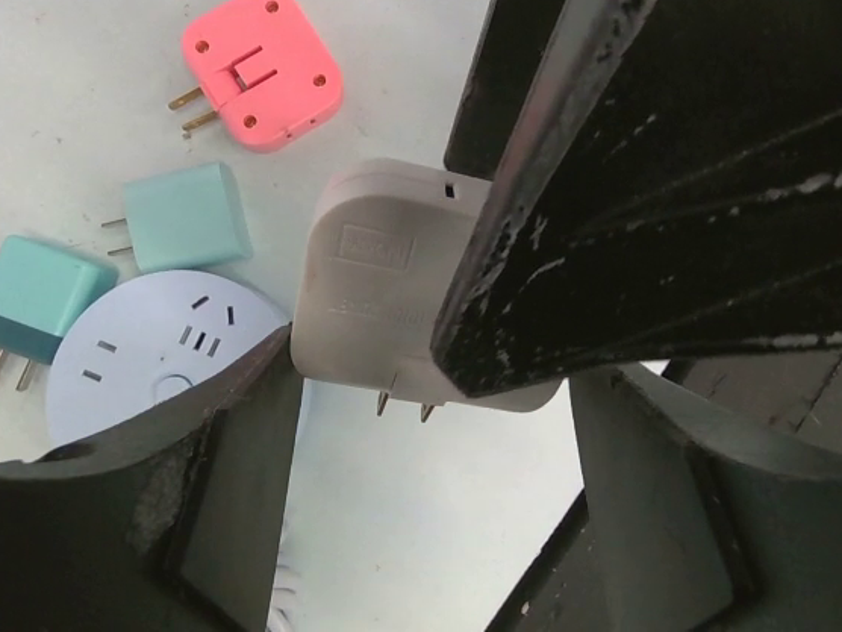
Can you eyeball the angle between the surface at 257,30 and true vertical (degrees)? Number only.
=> 89
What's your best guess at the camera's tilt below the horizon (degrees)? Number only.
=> 88
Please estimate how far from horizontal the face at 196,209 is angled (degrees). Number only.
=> 1
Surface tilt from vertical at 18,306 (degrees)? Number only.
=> 87
